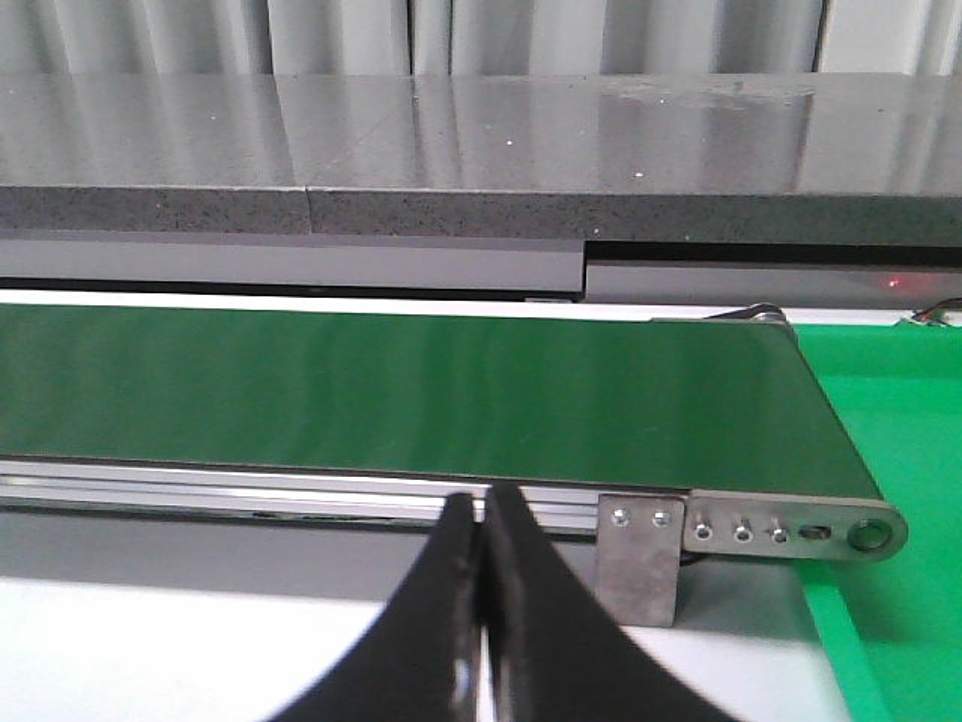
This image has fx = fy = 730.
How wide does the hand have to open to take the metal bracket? I'd say 3.2 cm.
